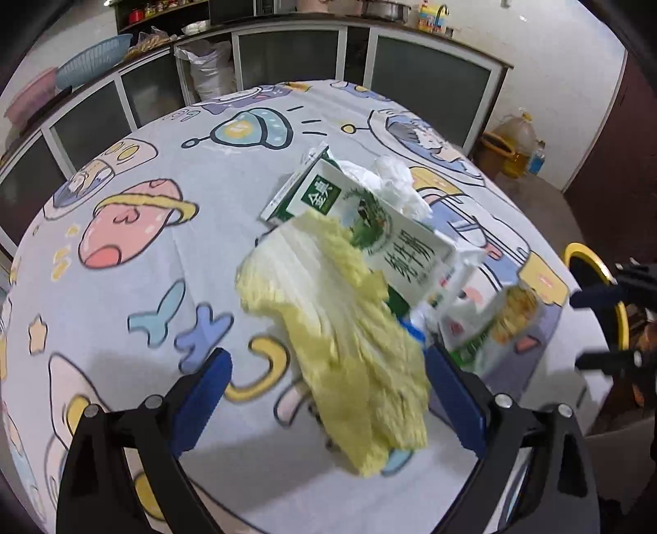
| yellow cabbage leaf pixel | (337, 328) |
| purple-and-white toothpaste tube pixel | Not found |
